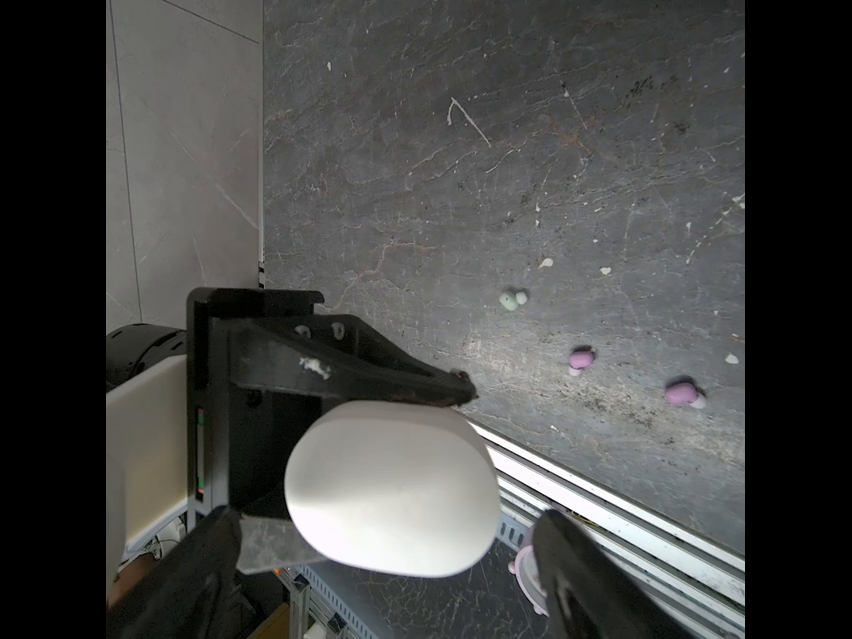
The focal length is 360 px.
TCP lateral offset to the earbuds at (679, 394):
Right 25.0 centimeters
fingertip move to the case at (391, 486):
Right 0.2 centimeters, up 0.7 centimeters, forward 0.5 centimeters
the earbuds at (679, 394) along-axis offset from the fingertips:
18.0 centimeters
